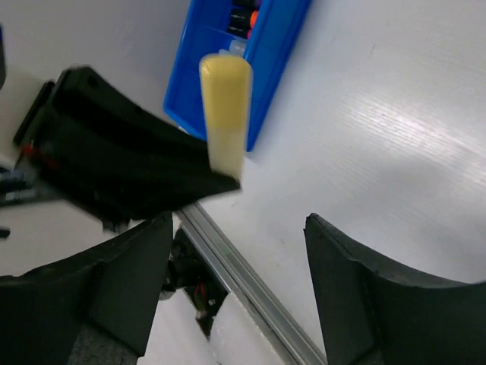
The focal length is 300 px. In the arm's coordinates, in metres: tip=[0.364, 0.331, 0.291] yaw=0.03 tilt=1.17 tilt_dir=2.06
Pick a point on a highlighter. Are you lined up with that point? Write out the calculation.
Highlighter: pixel (225, 106)
Going straight down, the gripper lands at: (417, 214)
Offset right in the image ≈ -0.002 m
Offset up in the image ≈ 0.056 m
Image right, in the arm's axes = (cos(yaw), sin(yaw)) = (cos(0.03), sin(0.03)) = (1.000, 0.030)
Image up, in the arm's axes = (-sin(yaw), cos(yaw)) = (-0.030, 1.000)
Move = offset right * image right + offset up * image up = -0.002 * (1.000, 0.030) + 0.056 * (-0.030, 1.000) = (-0.004, 0.056) m
Target = tip + move = (0.364, 0.331) + (-0.004, 0.056) = (0.360, 0.387) m
Distance to move = sqrt((-0.004)^2 + 0.056^2) = 0.056 m
Lined up (within 0.02 m)? 0.056 >= 0.02, so no
